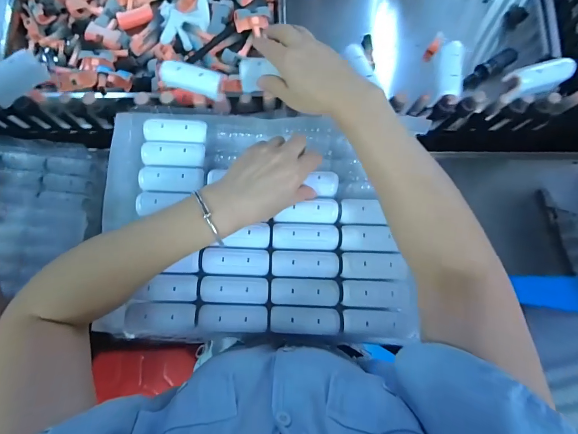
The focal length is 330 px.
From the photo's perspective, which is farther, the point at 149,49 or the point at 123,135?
the point at 149,49

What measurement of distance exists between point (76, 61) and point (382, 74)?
932 mm

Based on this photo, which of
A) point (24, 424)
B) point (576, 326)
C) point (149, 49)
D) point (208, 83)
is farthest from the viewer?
point (149, 49)

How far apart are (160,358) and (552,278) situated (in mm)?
827

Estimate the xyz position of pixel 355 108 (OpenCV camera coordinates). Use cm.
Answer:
(6.3, -10.5, 32.2)

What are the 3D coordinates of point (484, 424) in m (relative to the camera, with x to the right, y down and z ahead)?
(0.117, 0.125, 0.209)

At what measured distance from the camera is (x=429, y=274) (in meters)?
0.32

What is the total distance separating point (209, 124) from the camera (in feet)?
1.30

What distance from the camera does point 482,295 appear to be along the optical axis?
29.0cm

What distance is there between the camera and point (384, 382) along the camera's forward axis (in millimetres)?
282

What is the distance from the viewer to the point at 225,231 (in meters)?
0.30

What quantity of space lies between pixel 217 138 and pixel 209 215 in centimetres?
13.9

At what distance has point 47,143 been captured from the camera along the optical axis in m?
0.53

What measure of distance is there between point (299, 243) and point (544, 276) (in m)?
0.57

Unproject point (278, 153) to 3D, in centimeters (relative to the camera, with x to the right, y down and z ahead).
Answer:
(-1.1, -6.4, 33.1)

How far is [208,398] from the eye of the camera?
0.854ft

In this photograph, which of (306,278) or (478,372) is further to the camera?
(306,278)

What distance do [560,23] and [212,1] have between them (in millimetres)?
755

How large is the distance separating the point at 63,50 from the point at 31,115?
0.26m

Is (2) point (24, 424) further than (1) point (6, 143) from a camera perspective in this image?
No

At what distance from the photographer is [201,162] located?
38.4 cm

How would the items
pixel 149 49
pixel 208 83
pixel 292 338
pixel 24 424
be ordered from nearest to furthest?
pixel 24 424
pixel 292 338
pixel 208 83
pixel 149 49

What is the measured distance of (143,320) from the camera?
13.25 inches
